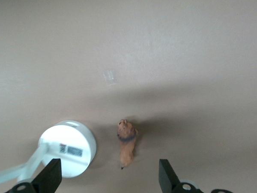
The lateral move that lines the hand up with the white round-based stand located at (70, 147) is 9 cm to the left.
The fingertips would draw even with the white round-based stand located at (70, 147) after a forward move of 18 cm.
